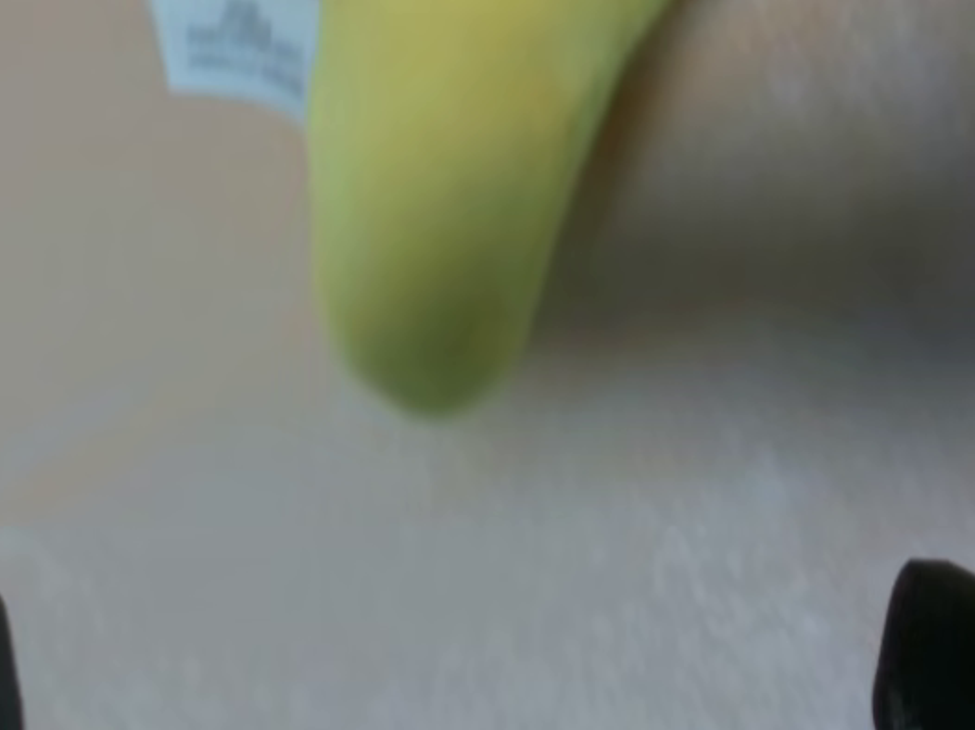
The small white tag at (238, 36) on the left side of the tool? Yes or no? yes
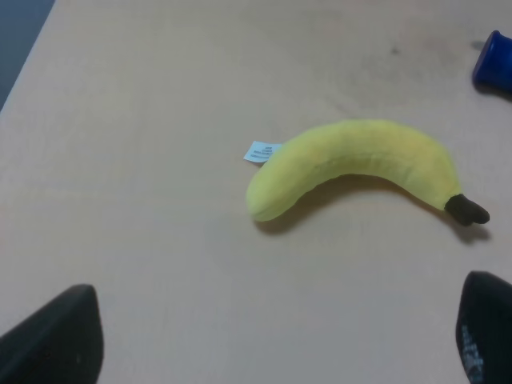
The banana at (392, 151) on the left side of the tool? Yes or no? no
